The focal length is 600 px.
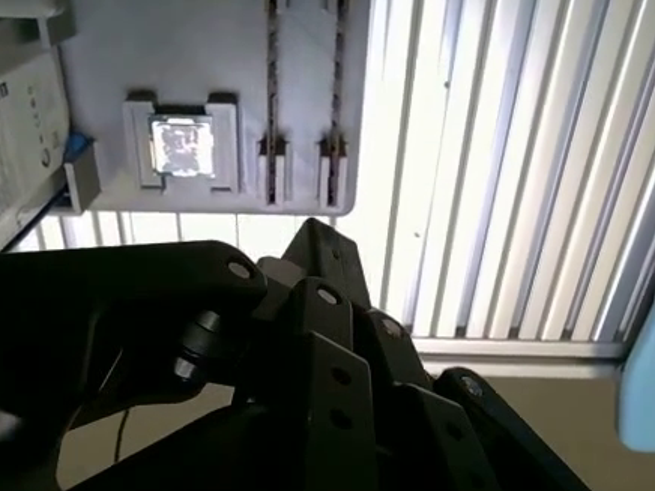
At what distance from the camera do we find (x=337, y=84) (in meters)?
0.34

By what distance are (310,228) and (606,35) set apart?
0.891ft

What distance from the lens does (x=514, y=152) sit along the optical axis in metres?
0.37

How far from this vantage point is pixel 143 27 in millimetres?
324

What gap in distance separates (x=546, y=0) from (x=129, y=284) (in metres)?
0.32

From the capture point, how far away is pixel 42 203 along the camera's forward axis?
31.3 cm

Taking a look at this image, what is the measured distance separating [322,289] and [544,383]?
40.2 cm

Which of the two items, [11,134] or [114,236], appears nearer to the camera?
[11,134]

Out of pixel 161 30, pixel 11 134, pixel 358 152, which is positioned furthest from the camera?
pixel 358 152

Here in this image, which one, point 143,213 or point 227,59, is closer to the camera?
point 227,59

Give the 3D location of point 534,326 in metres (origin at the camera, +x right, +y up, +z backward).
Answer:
(0.151, -0.060, -0.439)

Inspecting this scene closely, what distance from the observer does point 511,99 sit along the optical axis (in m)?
0.36

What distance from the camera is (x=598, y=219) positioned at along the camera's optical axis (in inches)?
15.71

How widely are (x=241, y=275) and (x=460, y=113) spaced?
28.0 centimetres

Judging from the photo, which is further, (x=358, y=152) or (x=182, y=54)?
(x=358, y=152)

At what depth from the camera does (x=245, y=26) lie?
325mm

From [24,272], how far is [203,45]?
27.2 centimetres

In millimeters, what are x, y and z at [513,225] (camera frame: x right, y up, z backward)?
(123, 13, -400)

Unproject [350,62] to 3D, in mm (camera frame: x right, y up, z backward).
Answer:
(13, 102, -337)

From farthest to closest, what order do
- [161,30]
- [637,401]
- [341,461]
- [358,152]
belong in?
[637,401], [358,152], [161,30], [341,461]

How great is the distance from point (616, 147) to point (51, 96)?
0.33 m

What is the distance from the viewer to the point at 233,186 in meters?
0.36

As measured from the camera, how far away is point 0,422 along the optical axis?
67mm
